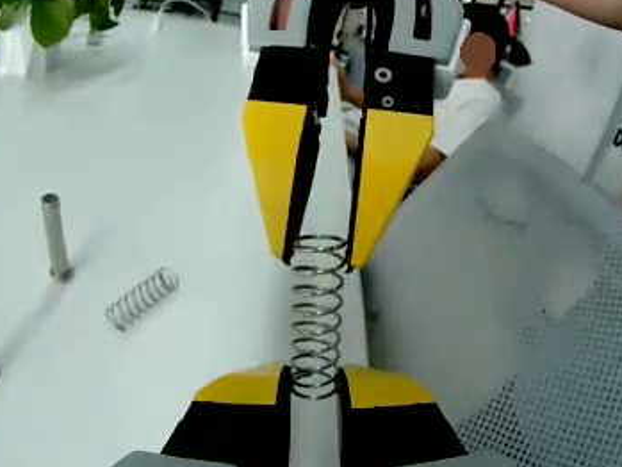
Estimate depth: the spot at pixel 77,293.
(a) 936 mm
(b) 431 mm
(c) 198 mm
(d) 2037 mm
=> c
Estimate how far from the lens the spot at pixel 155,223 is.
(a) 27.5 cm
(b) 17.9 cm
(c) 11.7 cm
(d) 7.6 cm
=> a
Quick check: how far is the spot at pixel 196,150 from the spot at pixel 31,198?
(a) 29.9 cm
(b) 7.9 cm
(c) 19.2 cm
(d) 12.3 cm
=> c
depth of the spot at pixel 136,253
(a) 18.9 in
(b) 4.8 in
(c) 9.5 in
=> c
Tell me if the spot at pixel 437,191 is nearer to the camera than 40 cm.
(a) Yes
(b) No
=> a
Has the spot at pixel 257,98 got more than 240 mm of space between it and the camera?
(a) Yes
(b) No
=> b
